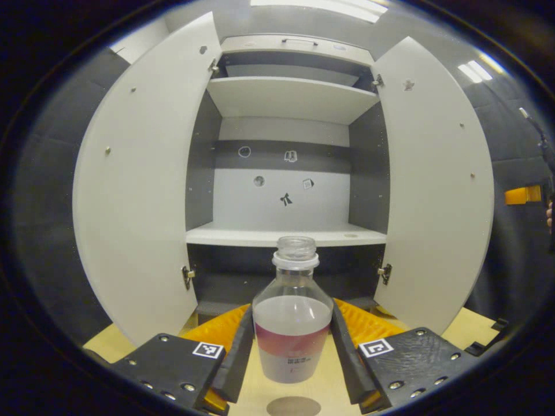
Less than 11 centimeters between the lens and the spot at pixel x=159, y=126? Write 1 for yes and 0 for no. 0
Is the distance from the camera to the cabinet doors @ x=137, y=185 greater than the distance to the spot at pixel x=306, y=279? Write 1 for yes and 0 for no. 1
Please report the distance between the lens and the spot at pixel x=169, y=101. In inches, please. 9.0 inches
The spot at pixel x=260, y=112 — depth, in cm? 59.9 centimeters
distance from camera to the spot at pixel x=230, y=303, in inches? 15.9 inches
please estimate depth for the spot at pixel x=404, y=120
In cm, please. 30.6 centimeters
